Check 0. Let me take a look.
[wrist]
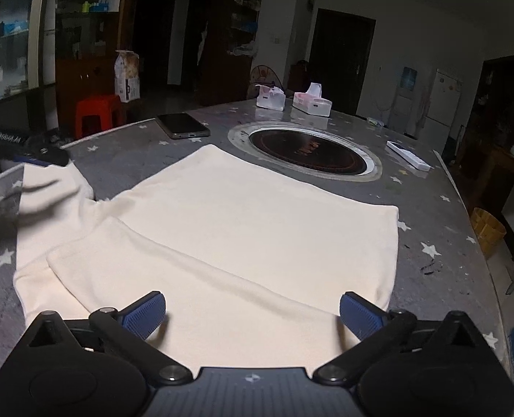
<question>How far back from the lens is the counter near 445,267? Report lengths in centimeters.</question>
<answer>Roughly 25.4 cm.</answer>
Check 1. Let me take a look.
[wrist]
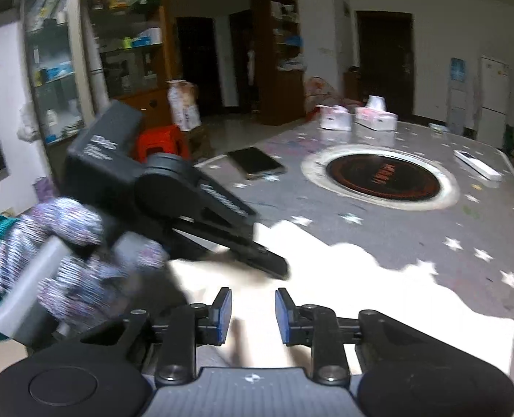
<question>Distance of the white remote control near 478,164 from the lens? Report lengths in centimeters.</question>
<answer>Roughly 48.6 cm.</answer>
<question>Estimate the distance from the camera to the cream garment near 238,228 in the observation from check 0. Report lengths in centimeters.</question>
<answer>Roughly 25.3 cm.</answer>
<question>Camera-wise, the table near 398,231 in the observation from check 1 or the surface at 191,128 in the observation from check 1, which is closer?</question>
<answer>The table near 398,231 in the observation from check 1.</answer>
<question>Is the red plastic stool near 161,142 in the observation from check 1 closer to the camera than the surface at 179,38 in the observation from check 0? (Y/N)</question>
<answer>Y.</answer>
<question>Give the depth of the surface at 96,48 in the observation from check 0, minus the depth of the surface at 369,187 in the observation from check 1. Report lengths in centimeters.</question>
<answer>133.8 cm.</answer>
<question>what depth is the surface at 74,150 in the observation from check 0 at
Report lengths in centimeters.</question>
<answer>Roughly 38.3 cm.</answer>
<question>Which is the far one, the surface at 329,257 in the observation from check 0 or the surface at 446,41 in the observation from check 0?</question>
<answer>The surface at 446,41 in the observation from check 0.</answer>
